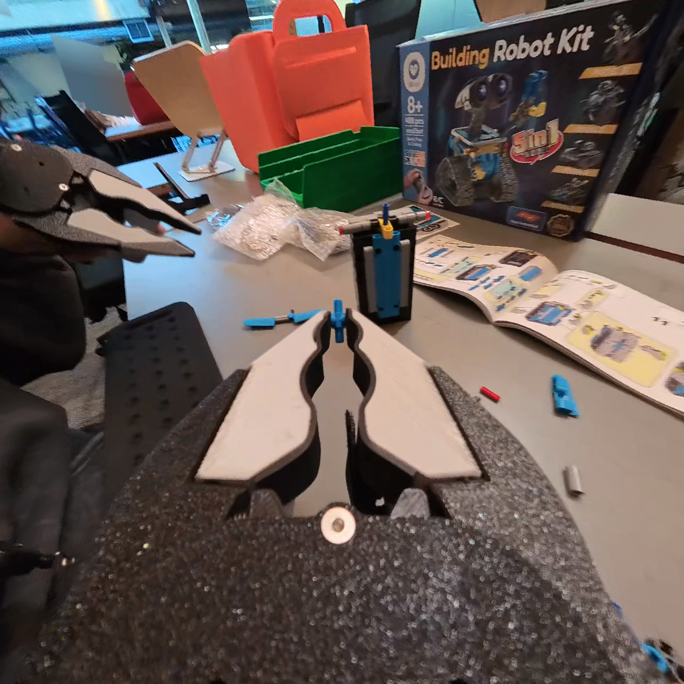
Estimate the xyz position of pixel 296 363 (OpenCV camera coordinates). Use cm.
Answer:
(-1.5, 0.7, 9.7)

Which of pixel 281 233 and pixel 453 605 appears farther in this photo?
pixel 281 233

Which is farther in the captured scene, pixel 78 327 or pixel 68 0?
pixel 68 0

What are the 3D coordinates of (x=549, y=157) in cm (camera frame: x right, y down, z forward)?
(25.9, -23.0, 35.8)

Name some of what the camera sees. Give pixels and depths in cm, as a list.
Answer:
- green bin (333, 166): 50.1 cm
- open instruction booklet (548, 292): 30.4 cm
- kit box (518, 122): 36.4 cm
- grey worktop (462, 355): 27.4 cm

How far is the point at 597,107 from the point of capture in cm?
30.2

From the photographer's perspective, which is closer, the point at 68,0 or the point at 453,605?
the point at 453,605

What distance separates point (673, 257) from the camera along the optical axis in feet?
1.110

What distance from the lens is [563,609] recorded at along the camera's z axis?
0.138 feet

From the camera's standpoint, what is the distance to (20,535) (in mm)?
182

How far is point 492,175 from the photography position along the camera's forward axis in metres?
0.426

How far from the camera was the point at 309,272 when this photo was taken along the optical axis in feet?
1.397

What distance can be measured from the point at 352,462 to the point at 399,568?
0.173m

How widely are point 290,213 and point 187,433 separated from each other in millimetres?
502

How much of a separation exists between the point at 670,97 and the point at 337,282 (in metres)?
1.570

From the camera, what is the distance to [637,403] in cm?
21.7

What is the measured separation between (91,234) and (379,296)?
0.899 feet

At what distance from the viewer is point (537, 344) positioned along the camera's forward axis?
0.892 ft
